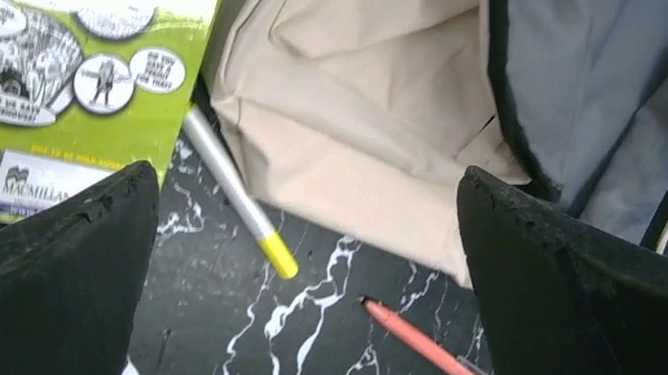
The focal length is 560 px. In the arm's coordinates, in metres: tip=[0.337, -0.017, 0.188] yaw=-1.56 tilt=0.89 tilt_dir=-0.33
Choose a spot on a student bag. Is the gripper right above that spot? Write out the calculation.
Student bag: pixel (505, 10)
Spot straight below the gripper: (189, 126)
Error right in the image: about 0.139 m
Error up in the image: about 0.061 m
Image right, in the arm's axes = (cos(yaw), sin(yaw)) = (cos(-1.56), sin(-1.56)) = (0.011, -1.000)
Image up, in the arm's axes = (-sin(yaw), cos(yaw)) = (1.000, 0.011)
Move = error right * image right + error up * image up = 0.139 * (0.011, -1.000) + 0.061 * (1.000, 0.011) = (0.063, -0.138) m
Target = tip + move = (0.337, -0.017) + (0.063, -0.138) = (0.400, -0.155) m
Distance to move = sqrt(0.063^2 + (-0.138)^2) = 0.152 m
Lined up (within 0.02 m)? 0.152 >= 0.02, so no
